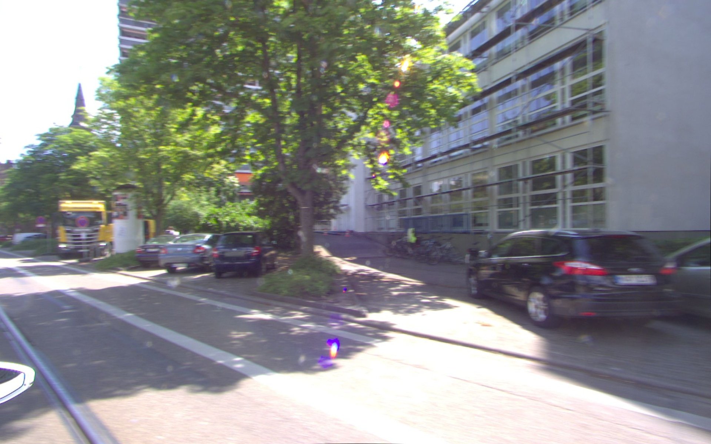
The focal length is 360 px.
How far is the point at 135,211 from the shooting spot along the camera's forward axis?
72.7 feet

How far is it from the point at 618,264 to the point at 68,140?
3823cm

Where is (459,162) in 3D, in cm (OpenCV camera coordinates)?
(539, -331, 1894)

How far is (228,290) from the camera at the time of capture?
9459 mm

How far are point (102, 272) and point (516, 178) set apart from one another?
17.0 metres

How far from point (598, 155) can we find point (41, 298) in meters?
18.8

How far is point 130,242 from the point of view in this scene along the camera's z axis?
21919 millimetres

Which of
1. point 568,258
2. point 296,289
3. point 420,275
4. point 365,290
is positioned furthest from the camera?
point 420,275

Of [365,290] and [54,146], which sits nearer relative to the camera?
[365,290]

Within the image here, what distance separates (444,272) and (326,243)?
437 inches

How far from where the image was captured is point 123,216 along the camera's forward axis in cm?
2179

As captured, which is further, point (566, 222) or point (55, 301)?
point (566, 222)

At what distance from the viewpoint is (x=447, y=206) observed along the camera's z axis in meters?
20.1

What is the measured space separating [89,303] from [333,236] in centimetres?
1804

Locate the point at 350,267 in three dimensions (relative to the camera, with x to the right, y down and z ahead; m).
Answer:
(-0.24, 1.49, 14.55)

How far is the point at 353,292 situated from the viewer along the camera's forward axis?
27.5ft

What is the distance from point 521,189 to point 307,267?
382 inches

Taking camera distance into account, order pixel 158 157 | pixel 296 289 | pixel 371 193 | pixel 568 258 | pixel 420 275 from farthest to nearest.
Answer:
pixel 371 193 > pixel 158 157 > pixel 420 275 > pixel 296 289 > pixel 568 258

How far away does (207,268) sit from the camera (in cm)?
1377

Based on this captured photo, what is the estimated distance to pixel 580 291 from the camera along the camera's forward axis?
16.2 feet

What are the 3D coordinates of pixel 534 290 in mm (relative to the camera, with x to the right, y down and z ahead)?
(2847, 945, 5779)

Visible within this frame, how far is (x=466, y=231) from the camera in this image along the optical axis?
18.4 metres

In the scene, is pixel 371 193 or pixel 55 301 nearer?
pixel 55 301
